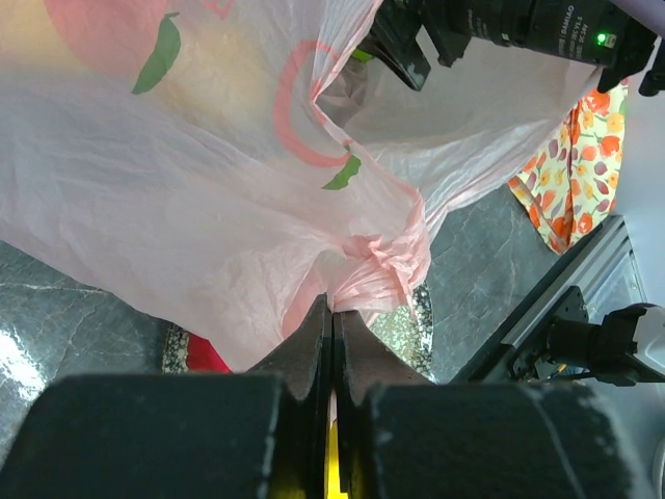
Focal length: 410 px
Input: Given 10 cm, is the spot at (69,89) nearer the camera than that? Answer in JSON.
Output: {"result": false}
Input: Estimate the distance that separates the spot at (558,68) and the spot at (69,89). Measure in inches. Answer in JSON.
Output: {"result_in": 13.1}
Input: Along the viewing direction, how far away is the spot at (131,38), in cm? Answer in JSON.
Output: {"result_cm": 25.9}
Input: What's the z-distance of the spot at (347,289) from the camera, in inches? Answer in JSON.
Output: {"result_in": 5.1}
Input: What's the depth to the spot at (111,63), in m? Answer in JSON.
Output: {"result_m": 0.264}
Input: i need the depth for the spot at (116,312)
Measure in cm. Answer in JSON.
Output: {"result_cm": 29.6}
